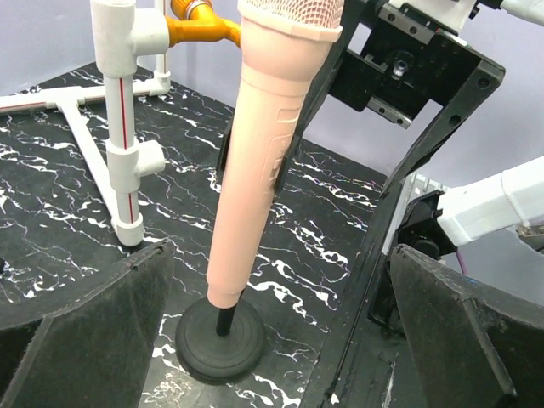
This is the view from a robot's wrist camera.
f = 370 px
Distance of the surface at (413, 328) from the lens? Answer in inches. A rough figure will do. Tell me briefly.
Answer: The camera sees the surface at (413, 328) at a depth of 5 in.
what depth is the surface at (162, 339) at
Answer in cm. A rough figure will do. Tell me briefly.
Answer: The distance between the lens and the surface at (162, 339) is 44 cm.
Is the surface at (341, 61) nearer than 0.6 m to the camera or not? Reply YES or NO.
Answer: YES
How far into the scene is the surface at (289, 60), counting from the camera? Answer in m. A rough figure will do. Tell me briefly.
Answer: The distance between the lens and the surface at (289, 60) is 0.17 m.
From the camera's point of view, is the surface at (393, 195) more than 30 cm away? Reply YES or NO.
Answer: YES
